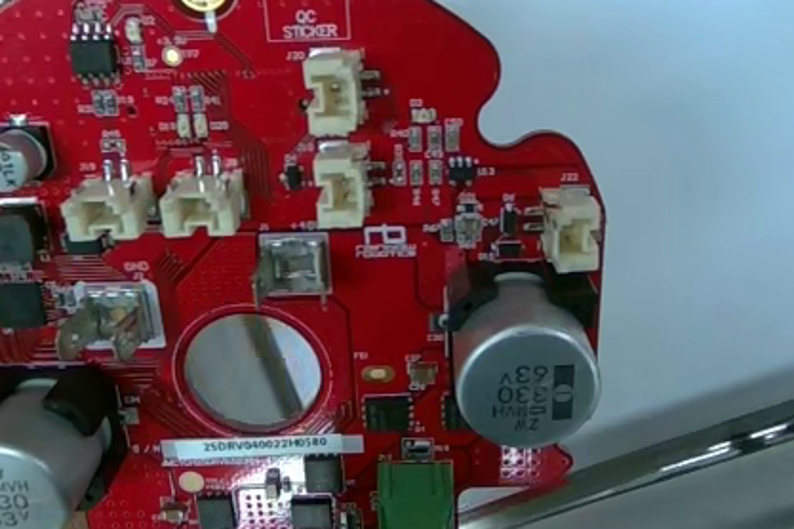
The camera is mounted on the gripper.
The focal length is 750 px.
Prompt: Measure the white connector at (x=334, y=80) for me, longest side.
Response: 1.1cm

